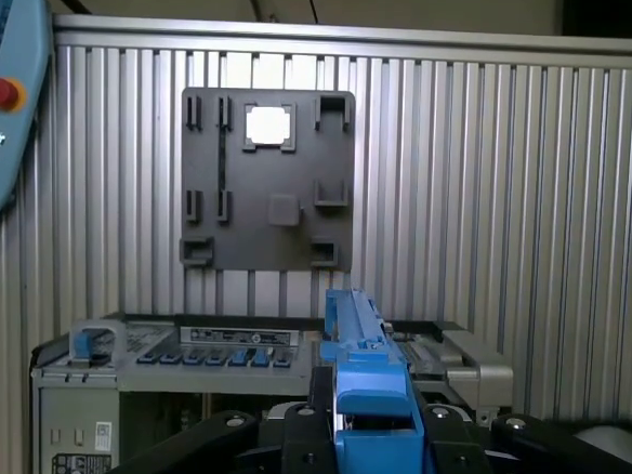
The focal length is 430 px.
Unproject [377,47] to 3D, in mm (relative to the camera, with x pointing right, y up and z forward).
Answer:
(75, 234, 532)

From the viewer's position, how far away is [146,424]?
42.7 cm

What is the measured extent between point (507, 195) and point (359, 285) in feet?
0.715

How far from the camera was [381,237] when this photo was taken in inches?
20.84

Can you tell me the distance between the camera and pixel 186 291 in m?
0.525

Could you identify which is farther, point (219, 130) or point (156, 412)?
point (219, 130)

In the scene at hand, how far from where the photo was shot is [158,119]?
0.524 meters

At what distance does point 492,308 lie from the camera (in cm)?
53.2

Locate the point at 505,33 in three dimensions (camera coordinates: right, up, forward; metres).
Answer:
(0.595, 0.639, 1.341)

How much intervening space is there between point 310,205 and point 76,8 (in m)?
0.802

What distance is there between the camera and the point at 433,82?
536 mm

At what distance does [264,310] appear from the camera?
527mm

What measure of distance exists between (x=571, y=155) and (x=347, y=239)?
31.0 cm

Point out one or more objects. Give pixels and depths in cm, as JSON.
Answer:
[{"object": "disk", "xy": [358, 350], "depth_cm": 13.1}, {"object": "pale blue handheld controller", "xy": [0, 95], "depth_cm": 46.8}]

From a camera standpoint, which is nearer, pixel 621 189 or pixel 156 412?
pixel 156 412

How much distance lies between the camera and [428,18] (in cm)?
133.7

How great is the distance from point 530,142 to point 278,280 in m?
0.361
